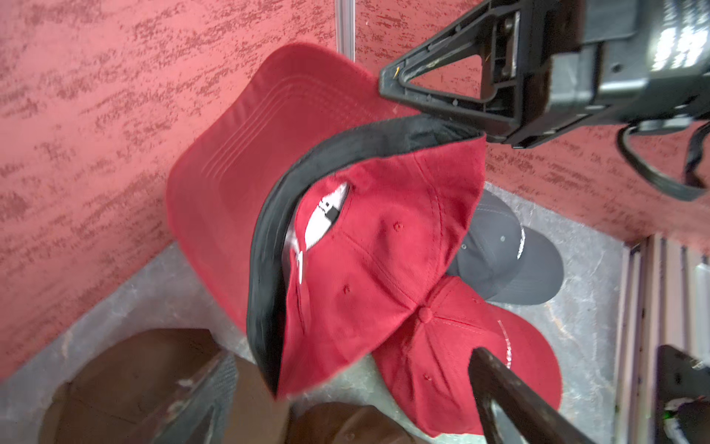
[INFO] pixel x=330, y=390 distance from lens: 345 mm.
[INFO] pixel x=627, y=52 depth from viewpoint: 89 mm.
[INFO] camera depth of pixel x=520, y=284: 402 mm.
[INFO] 3D dist pixel x=627, y=52 to pixel x=252, y=176: 194 mm.
[INFO] farthest of pixel x=636, y=254 and pixel x=252, y=176: Pixel x=636, y=254.
[INFO] pixel x=614, y=72 distance from lens: 90 mm.
[INFO] pixel x=330, y=390 ↔ pixel x=150, y=386 distance: 207 mm.
